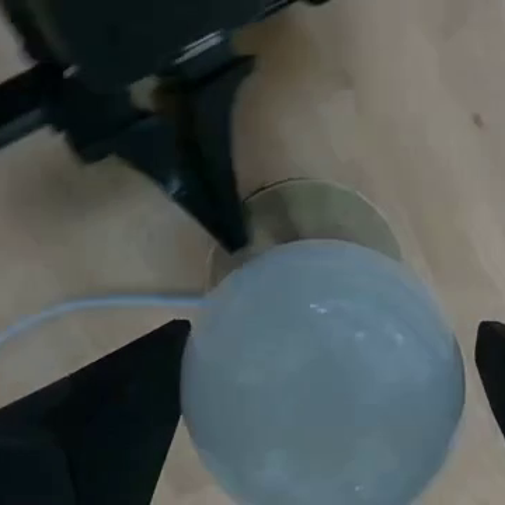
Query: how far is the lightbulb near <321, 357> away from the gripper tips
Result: 0.7 in
